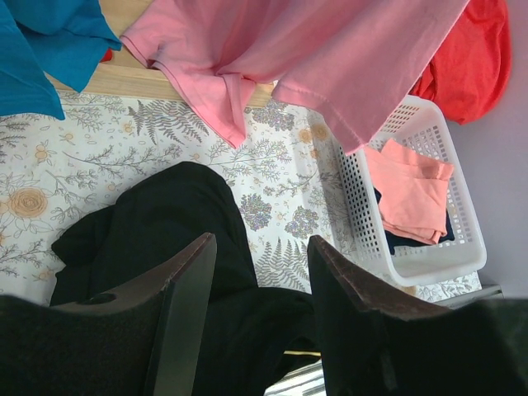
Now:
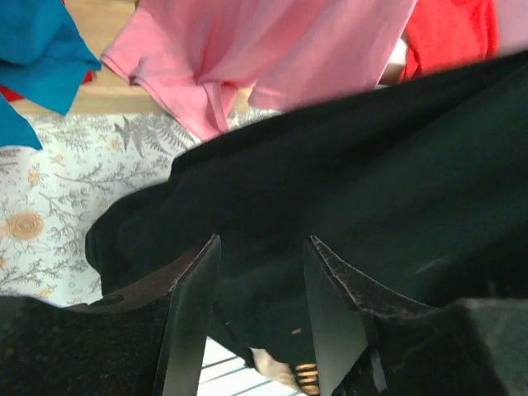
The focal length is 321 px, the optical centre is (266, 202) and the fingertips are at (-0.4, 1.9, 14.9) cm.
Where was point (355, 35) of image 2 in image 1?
[396, 34]
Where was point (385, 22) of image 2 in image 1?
[432, 22]
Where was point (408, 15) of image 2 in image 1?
[457, 16]
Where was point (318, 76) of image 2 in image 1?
[349, 74]
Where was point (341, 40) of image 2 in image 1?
[380, 38]
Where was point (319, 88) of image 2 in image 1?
[349, 88]
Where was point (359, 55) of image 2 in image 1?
[398, 55]
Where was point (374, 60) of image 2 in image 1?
[414, 62]
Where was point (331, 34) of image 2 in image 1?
[371, 31]
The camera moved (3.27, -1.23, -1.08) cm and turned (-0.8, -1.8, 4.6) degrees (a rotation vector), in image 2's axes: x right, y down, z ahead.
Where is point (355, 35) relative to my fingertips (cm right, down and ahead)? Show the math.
In image 1: (396, 34)
Lens distortion: small
With the camera's turn undone = (396, 34) rotated by (0.8, 1.8, -4.6) degrees = (394, 16)
Parallax in x = 394 − 355 = 39 px
Pixels from centre = 394 − 266 = 128 px
Depth = (focal length × move right − pixels from centre × move ahead) / parallax = (321 × 3.27 − 128 × (-1.08)) / 39 = (1049.67 − (-138.24)) / 39 = 1187.91 / 39 = 30.5 cm
Right of the camera ≈ 8.6 cm
Down from the camera ≈ -16.1 cm
From the fingertips = (right, down, depth) − fingertips = (8.6, -16.1, 30.5) − (-0.4, 1.9, 14.9) = (9.0, -18.0, 15.6) cm
Between the fingers? no
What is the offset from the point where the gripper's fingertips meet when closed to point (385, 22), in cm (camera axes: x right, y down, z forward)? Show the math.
In image 1: (432, 22)
Lens distortion: small
With the camera's turn undone = (432, 22) rotated by (0.8, 1.8, -4.6) degrees = (431, 0)
Parallax in x = 431 − 385 = 46 px
Pixels from centre = 431 − 266 = 165 px
Depth = (focal length × move right − pixels from centre × move ahead) / parallax = (321 × 3.27 − 165 × (-1.08)) / 46 = (1049.67 − (-178.2)) / 46 = 1227.87 / 46 = 26.7 cm
Right of the camera ≈ 10.1 cm
Down from the camera ≈ -15.2 cm
From the fingertips = (right, down, depth) − fingertips = (10.1, -15.2, 26.7) − (-0.4, 1.9, 14.9) = (10.5, -17.1, 11.8) cm
Between the fingers? no
